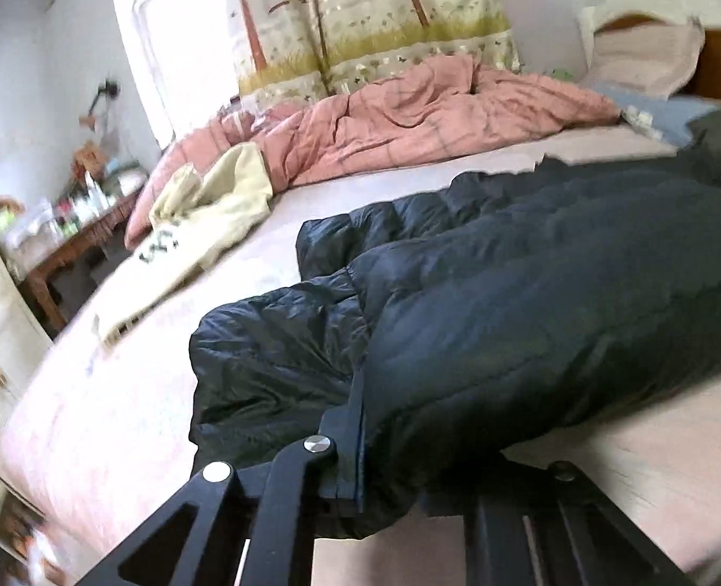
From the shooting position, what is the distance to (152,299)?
468mm

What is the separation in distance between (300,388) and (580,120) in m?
0.803

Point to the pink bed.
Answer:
(678,474)

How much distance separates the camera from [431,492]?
0.244 ft

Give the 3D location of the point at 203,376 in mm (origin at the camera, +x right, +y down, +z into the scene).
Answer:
(-97, 51, 180)

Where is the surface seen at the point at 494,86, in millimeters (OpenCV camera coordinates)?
(337, -540, 673)

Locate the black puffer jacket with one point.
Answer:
(518, 303)

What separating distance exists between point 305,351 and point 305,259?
0.140m

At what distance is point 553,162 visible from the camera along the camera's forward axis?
353mm

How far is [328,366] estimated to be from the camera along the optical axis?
0.593 ft

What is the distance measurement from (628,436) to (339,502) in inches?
5.92

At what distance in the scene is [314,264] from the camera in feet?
0.988

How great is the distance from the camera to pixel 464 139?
0.590 metres

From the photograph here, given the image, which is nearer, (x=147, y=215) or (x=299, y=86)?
(x=147, y=215)

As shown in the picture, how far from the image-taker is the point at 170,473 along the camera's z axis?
192 millimetres

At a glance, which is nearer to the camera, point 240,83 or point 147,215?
point 147,215

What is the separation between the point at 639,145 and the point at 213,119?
1.019 metres

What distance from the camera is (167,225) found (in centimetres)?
58.6

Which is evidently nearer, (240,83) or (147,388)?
(147,388)
